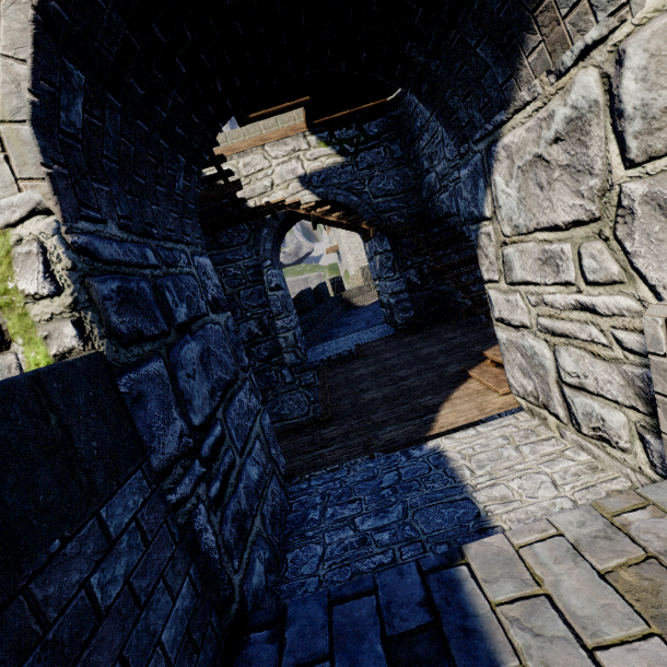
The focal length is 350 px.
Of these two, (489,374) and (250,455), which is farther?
(489,374)

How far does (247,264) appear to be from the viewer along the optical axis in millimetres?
9483

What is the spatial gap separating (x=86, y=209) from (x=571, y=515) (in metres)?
3.09

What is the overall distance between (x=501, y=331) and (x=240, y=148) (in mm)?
8161

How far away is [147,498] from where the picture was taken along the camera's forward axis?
1.61 m

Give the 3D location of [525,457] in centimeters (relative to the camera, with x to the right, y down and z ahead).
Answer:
(180, 116, 327)

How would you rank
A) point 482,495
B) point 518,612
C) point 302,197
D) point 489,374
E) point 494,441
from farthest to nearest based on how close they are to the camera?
point 302,197
point 489,374
point 494,441
point 482,495
point 518,612

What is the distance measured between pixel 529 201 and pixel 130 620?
3418mm

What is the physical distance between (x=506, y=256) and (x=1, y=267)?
3573mm

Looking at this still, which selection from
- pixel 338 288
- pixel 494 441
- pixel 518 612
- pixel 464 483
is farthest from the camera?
pixel 338 288

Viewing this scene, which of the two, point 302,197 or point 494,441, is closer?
point 494,441

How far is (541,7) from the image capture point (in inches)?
78.6

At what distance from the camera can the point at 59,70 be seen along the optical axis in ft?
5.30

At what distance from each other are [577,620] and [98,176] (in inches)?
125

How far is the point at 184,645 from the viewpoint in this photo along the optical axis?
1548 mm

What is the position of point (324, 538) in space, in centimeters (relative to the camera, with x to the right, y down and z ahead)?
(-8, 179, 307)

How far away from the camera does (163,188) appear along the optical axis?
2.79m

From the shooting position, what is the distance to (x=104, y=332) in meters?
1.65

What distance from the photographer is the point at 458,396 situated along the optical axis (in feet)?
16.2

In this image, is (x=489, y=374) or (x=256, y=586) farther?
(x=489, y=374)

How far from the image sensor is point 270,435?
12.6 feet

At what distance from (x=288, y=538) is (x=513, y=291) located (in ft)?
10.3

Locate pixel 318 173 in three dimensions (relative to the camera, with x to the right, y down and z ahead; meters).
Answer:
(-0.39, -4.23, 9.21)
